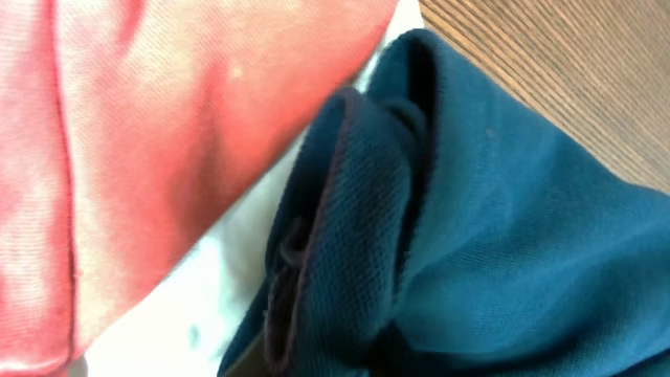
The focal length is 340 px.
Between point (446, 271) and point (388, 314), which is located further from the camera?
point (446, 271)

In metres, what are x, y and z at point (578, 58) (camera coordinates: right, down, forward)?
(0.094, -0.051, 0.130)

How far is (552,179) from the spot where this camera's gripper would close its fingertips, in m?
0.078

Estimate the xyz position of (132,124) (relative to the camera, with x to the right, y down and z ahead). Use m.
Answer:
(-0.041, -0.013, 0.068)

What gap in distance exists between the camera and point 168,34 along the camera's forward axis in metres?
0.066

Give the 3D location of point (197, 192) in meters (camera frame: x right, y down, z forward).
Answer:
(-0.032, 0.001, 0.078)

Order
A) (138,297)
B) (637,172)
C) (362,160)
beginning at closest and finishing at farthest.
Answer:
(362,160), (138,297), (637,172)

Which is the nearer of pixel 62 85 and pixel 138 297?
pixel 62 85

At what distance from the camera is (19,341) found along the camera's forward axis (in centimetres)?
6.9

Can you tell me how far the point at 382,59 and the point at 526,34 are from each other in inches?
2.72

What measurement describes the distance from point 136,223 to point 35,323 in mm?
28

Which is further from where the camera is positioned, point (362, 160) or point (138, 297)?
point (138, 297)

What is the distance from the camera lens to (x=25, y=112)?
0.061 metres

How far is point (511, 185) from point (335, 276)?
0.204 ft

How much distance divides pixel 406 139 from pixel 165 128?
1.97 inches

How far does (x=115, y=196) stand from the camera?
0.071 metres

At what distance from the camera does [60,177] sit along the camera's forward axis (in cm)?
6.7

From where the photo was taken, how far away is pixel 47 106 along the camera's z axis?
2.44 inches

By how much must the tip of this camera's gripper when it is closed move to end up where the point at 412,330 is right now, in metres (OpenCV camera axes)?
(0.023, 0.006, 0.001)

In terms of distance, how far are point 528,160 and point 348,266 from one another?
6.9 centimetres

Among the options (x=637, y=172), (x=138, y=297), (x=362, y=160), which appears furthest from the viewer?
(x=637, y=172)

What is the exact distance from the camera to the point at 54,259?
0.071 m

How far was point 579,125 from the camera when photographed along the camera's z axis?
0.140 m

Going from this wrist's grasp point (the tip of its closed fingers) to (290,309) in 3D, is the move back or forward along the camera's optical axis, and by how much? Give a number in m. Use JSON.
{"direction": "back", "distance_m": 0.017}

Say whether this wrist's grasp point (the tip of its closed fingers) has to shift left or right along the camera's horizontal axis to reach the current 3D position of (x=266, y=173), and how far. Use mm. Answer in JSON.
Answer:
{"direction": "left", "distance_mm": 17}

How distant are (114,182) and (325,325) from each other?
0.171 feet

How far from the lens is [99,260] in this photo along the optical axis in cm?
7.5
